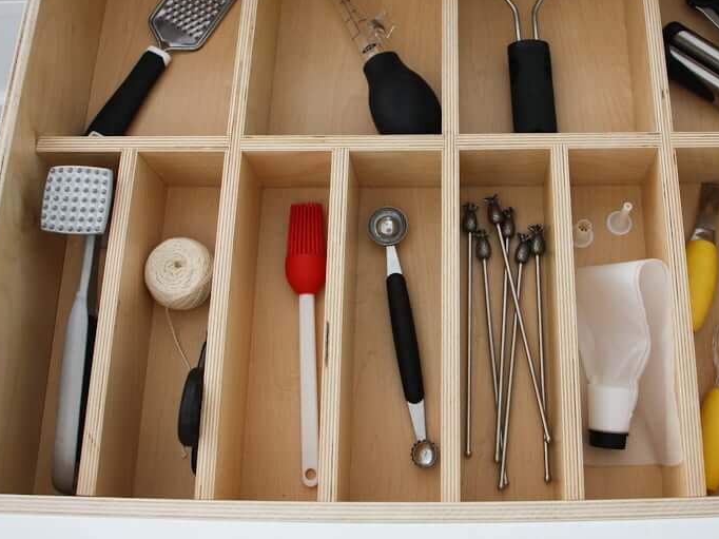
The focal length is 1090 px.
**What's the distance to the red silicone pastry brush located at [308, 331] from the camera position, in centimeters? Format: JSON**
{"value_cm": 79.6}

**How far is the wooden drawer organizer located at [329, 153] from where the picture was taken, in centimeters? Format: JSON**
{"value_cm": 79.1}

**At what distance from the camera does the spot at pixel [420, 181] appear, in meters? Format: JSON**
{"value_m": 0.845}

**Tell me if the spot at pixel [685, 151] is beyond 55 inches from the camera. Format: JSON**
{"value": false}

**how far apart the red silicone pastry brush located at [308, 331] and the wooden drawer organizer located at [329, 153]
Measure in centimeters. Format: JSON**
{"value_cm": 13.1}

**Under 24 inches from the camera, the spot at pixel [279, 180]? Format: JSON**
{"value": false}

